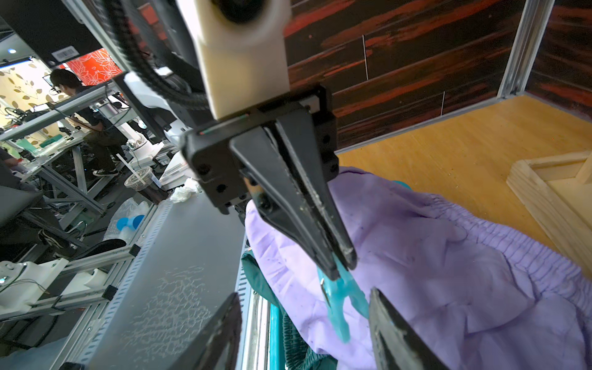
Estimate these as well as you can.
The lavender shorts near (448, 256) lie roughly 7.7 inches from the fingertips.
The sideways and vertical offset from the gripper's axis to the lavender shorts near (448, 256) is 6.0 inches right and 2.8 inches down.
